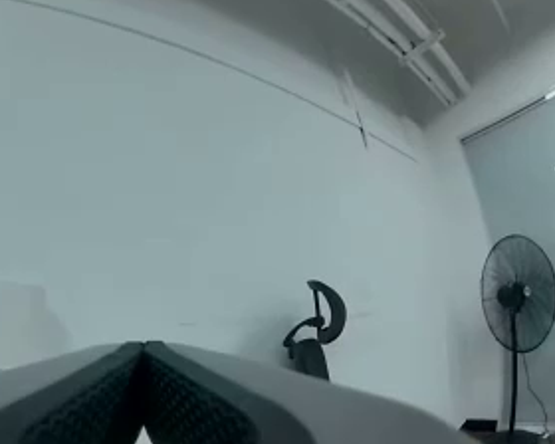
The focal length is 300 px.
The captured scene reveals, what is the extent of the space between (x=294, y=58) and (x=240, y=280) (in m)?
1.54

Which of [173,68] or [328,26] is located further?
[328,26]

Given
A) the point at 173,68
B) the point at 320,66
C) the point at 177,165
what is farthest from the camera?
the point at 320,66

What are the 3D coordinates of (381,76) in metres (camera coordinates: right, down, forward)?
(1.129, -1.411, 3.014)

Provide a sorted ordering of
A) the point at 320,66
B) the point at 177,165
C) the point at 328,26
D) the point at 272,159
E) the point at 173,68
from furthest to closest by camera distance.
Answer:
the point at 328,26 → the point at 320,66 → the point at 272,159 → the point at 173,68 → the point at 177,165

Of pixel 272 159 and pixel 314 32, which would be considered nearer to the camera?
pixel 272 159

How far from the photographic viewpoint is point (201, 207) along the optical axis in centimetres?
100.1

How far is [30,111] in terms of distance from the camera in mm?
639

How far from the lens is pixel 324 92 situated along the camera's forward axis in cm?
198.4

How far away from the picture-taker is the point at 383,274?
1750 mm

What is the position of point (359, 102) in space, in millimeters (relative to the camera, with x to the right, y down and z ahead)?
(660, -876, 2302)

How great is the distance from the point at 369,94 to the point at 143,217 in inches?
91.58

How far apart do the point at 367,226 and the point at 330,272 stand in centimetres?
47.8

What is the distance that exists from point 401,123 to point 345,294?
79.41 inches

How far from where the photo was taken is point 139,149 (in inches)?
34.84

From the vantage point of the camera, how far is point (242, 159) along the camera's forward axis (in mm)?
1211

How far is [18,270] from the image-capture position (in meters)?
0.55

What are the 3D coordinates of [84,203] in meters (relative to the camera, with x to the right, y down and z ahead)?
(-0.527, -0.046, 0.712)

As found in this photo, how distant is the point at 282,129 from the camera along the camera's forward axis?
4.828 feet

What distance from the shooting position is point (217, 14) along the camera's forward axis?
1.50 meters

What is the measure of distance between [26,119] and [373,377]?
1798mm

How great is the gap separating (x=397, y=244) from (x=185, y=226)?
4.806ft

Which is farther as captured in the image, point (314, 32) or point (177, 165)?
point (314, 32)
